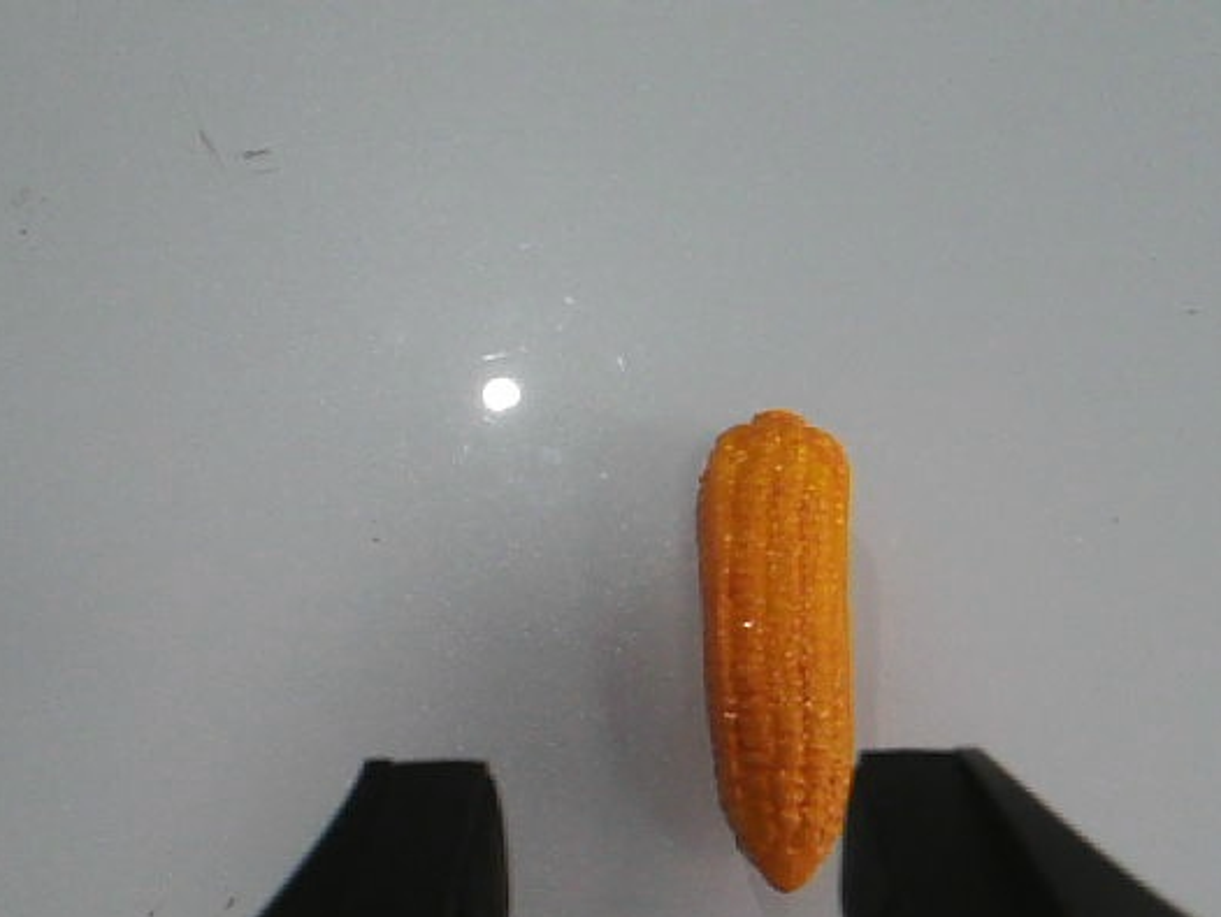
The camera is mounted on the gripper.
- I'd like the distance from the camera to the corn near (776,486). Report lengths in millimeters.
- 329 millimeters
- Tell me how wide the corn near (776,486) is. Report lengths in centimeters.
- 3.9 centimeters
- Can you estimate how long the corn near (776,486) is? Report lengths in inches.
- 5.4 inches
